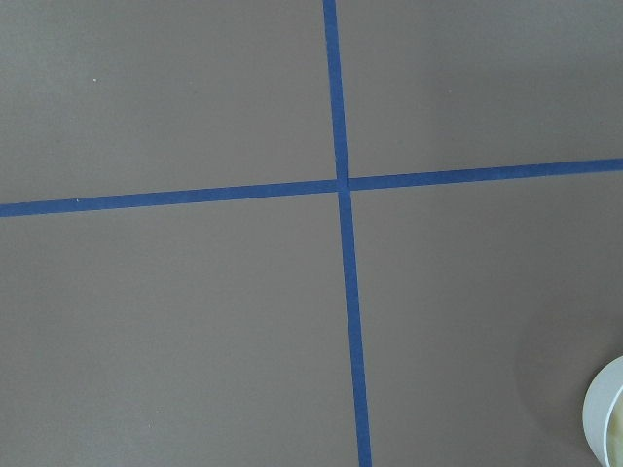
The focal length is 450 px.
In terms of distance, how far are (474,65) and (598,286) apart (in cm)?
19.7

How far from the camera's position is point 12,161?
34.9 centimetres

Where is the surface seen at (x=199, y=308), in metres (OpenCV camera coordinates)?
(-0.087, 0.056, 0.350)

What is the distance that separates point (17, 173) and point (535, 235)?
1.329 feet

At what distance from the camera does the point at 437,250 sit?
351 millimetres

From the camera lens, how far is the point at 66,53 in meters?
0.350

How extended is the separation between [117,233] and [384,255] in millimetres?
208

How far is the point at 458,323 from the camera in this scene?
0.351 m

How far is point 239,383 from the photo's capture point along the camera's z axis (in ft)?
1.147

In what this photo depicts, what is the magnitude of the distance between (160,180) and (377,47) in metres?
0.197

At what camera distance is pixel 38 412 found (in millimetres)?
349

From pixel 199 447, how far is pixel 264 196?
0.657ft

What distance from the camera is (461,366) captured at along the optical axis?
0.351 meters

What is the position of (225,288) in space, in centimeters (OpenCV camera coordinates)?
(-6.7, 4.0, 35.0)

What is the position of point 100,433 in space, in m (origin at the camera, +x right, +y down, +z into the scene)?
(-0.163, 0.153, 0.349)

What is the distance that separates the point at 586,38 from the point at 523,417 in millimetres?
301

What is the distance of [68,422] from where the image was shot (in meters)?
0.349

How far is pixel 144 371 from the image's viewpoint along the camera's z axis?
34.9 centimetres
